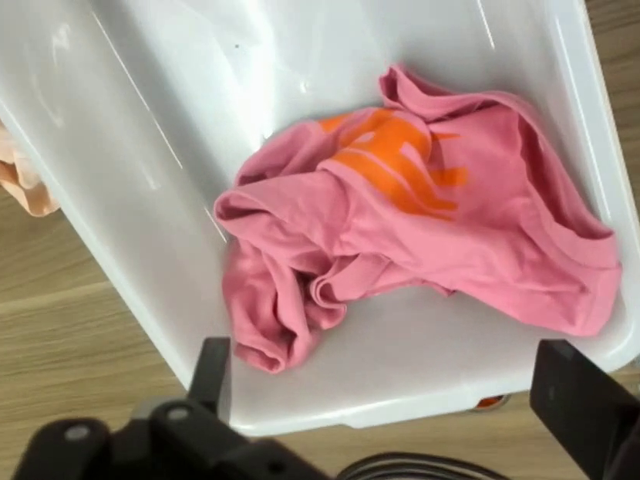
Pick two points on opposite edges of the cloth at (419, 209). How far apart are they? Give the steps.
Actual size ≈ 18.3 cm
Edge pixels: (229, 232), (576, 191)
Size in the image = √((576 − 229)² + (232 − 191)²) = 349 px
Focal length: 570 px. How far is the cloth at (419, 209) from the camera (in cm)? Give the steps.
Depth = focal length × actual size / size in the image = 570 × 18.3 / 349 = 29.9 cm
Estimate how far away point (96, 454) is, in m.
0.102
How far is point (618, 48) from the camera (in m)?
0.295
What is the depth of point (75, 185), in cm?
31.8
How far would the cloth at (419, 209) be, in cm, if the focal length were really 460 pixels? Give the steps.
Depth = focal length × actual size / size in the image = 460 × 18.3 / 349 = 24.1 cm
